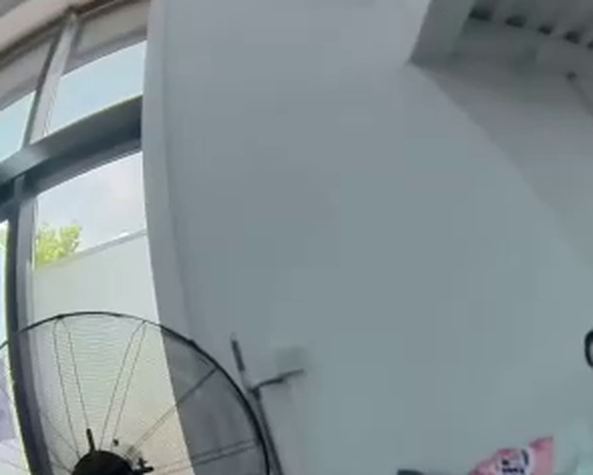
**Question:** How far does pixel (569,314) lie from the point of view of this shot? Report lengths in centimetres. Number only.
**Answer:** 87.6

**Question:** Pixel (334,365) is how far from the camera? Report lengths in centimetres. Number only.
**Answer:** 82.0

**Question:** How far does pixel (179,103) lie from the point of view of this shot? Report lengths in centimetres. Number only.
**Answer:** 120.1

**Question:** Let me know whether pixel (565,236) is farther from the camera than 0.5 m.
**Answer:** yes

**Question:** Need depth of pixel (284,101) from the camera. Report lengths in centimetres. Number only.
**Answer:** 118.5

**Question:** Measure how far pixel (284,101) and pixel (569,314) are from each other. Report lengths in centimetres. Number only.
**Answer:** 135.3

